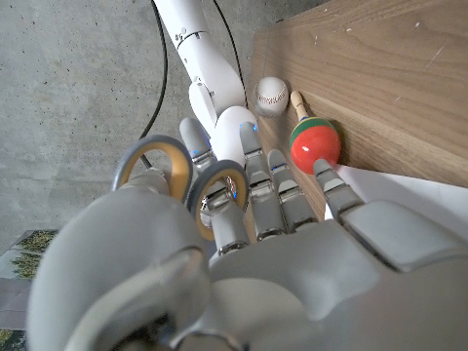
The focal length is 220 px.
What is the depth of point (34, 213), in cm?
95.4
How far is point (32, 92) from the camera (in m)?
0.749
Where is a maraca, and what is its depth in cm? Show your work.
Position in the image: (314, 139)
Edges: (292, 132), (336, 132)
Apparent size = 336 − 292 = 44 px
Actual size ≈ 4.8 cm
Distance from the camera = focal length × actual size ÷ apparent size = 220 × 4.8 ÷ 44 = 24.0 cm
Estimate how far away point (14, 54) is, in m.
0.695
